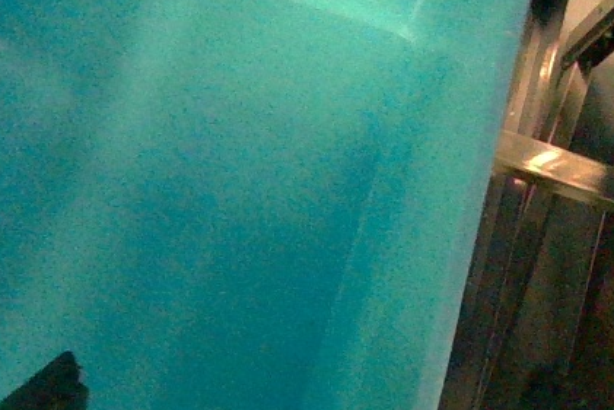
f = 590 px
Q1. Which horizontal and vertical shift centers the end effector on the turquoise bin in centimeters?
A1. 4.0 centimeters left / 0.0 centimeters up.

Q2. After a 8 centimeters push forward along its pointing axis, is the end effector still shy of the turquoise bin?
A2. Yes.

